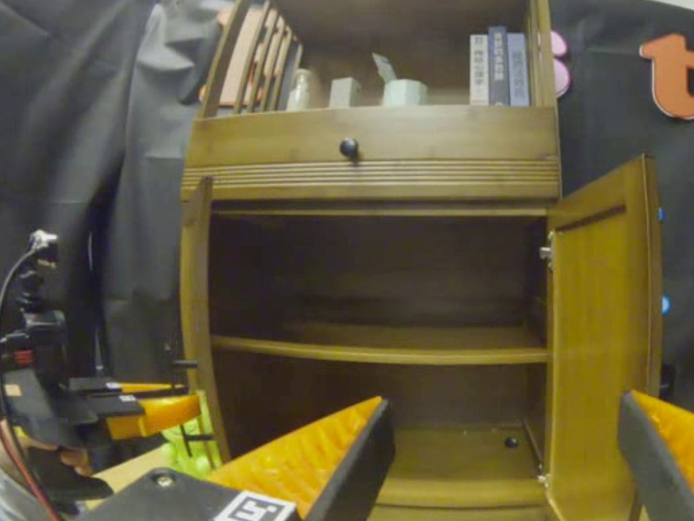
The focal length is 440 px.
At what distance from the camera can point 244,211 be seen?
571 mm

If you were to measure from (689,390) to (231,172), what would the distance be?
3.274 feet

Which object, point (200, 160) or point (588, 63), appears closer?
point (200, 160)

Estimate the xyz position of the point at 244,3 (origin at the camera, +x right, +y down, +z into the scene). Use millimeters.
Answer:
(-232, -499, 644)

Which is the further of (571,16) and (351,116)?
(571,16)

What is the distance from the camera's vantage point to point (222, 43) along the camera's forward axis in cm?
61.7

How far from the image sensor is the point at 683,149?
711 millimetres

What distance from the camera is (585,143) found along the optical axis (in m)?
0.802

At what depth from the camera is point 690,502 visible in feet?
0.213

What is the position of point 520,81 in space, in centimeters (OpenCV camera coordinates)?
(29.1, -36.6, 66.1)

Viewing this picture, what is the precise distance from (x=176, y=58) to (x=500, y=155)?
867mm

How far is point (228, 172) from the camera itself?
1.865 ft

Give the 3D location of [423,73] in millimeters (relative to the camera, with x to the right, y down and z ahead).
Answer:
(142, -457, 842)

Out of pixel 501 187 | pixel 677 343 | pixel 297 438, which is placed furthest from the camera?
pixel 677 343

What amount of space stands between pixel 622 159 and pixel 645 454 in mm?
893

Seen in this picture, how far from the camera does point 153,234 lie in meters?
0.863

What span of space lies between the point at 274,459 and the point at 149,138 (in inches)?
37.06

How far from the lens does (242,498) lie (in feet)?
0.302

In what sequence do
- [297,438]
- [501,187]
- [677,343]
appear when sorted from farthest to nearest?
[677,343] → [501,187] → [297,438]

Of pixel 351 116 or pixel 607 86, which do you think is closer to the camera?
pixel 351 116

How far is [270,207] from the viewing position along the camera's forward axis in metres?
0.565

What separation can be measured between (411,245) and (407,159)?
1.063ft

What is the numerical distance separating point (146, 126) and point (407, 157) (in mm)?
683
